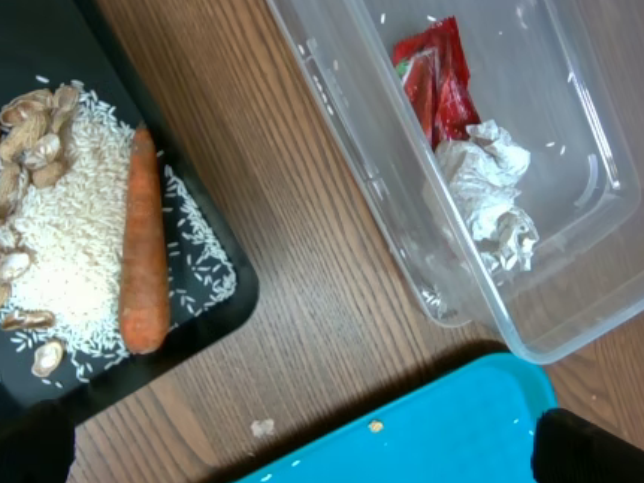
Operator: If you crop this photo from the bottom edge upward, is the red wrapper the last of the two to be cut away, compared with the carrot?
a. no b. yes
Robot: b. yes
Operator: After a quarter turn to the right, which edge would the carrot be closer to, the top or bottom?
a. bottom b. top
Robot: b. top
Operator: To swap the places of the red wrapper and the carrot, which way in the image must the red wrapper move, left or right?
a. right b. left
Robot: b. left
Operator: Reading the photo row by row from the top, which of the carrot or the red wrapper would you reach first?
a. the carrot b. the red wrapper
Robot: b. the red wrapper
